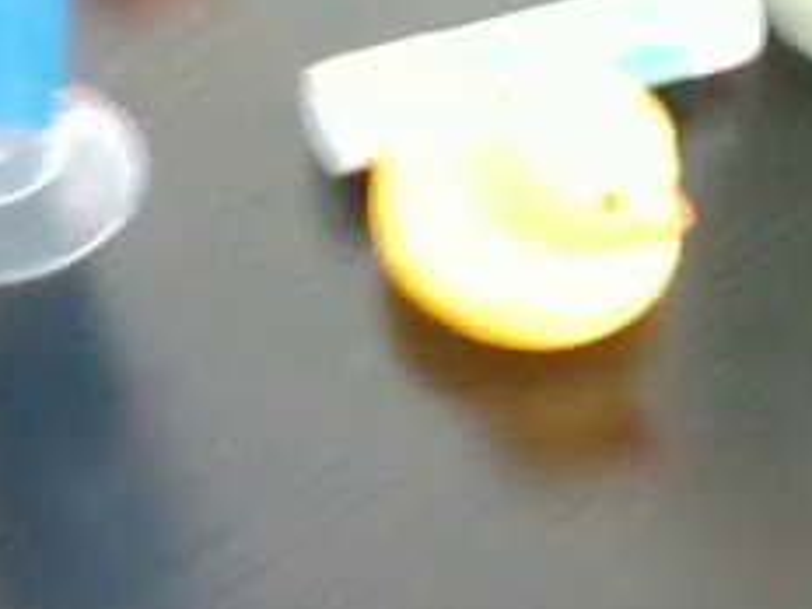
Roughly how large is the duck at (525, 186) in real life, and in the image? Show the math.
Actual span ≈ 4.2 cm
Edges: (511, 83), (549, 346)
Span in pixels = √((549 − 511)² + (346 − 83)²) = 266 px
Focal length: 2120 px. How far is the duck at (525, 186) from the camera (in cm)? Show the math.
Distance = focal length × actual span ÷ span in pixels = 2120 × 4.2 ÷ 266 = 33.5 cm
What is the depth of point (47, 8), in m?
0.326
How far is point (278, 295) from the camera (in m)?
0.345
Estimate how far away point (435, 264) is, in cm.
33.1
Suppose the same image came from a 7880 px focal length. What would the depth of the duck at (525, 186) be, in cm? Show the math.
Distance = focal length × actual span ÷ span in pixels = 7880 × 4.2 ÷ 266 = 124.4 cm
